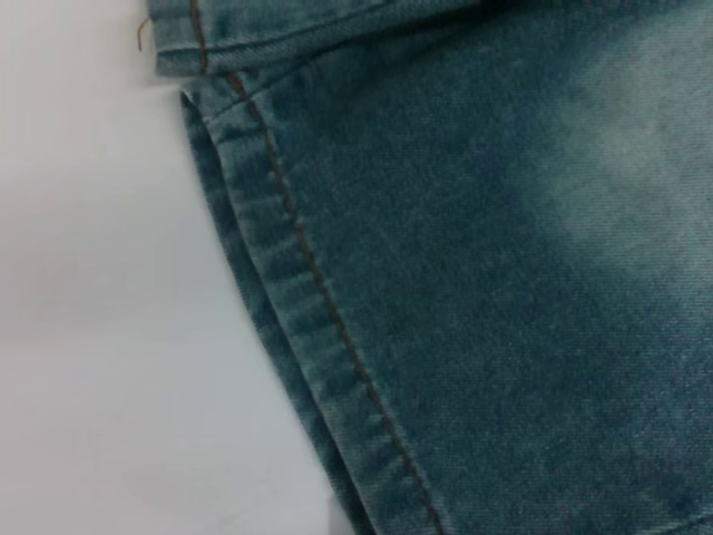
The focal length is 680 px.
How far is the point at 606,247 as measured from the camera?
19.6 cm

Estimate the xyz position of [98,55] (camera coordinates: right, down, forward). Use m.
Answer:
(-0.080, -0.069, 0.219)

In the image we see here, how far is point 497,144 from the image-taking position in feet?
0.665

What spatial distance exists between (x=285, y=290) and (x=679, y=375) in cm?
11.4

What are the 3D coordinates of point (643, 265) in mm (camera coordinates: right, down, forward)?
(84, -1, 195)

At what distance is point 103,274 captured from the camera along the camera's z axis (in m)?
0.210

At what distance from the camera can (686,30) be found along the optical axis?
0.202m

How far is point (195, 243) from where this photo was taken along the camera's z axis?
0.210 metres

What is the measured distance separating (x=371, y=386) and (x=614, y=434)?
6.8 cm

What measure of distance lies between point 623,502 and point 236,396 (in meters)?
0.113

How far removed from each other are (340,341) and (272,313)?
0.023 metres

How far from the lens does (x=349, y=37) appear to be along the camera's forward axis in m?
0.202

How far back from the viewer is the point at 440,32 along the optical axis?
0.675 feet

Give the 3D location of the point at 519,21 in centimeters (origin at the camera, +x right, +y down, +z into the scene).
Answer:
(5.0, -7.3, 20.1)

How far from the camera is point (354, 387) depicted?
0.649 feet

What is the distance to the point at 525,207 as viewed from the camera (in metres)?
0.200

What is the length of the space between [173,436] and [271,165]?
0.284 feet

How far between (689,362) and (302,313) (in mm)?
110
